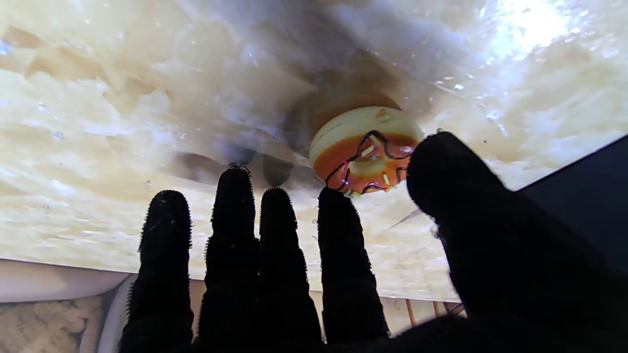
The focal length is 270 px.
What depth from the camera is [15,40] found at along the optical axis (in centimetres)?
8.5

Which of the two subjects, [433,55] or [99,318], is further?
[99,318]

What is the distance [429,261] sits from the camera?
29.3 centimetres

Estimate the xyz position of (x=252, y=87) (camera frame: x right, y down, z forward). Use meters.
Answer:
(-0.019, -0.033, 0.101)

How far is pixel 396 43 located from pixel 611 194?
0.133m

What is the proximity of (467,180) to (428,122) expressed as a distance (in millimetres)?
59

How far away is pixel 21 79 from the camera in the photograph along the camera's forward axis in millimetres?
96

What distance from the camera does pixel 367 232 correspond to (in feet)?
0.736

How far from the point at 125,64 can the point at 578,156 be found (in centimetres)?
21.4

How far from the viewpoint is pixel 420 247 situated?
260 mm

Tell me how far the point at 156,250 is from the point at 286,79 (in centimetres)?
7.9

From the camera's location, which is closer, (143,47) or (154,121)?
(143,47)

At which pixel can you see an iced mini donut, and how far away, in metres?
(365,149), 0.101 metres

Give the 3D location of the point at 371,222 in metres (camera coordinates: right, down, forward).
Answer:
(0.054, 0.037, 0.207)

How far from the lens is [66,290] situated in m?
0.264

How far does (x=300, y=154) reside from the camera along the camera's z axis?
13.5 cm

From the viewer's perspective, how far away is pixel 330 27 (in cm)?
8.3

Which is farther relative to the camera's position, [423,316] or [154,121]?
[423,316]
